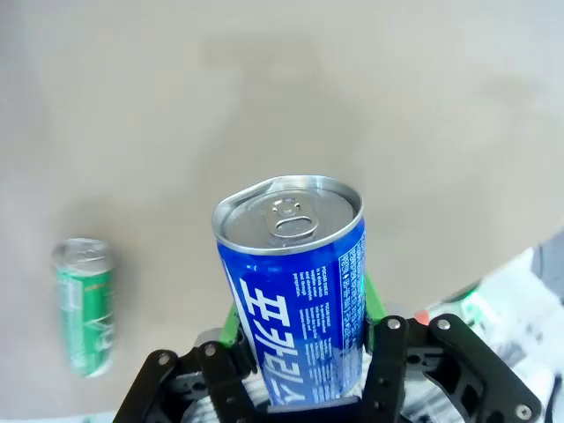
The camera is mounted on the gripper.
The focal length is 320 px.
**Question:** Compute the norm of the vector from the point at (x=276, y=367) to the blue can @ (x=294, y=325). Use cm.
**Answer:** 2.5 centimeters

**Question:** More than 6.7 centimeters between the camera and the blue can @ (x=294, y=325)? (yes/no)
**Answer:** Yes

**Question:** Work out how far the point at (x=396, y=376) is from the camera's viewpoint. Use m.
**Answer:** 0.077 meters

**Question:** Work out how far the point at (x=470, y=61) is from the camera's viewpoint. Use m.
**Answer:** 0.240 meters

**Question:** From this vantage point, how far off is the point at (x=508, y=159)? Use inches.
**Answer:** 11.6 inches

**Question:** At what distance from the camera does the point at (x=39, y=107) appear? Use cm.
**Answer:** 19.1 centimeters

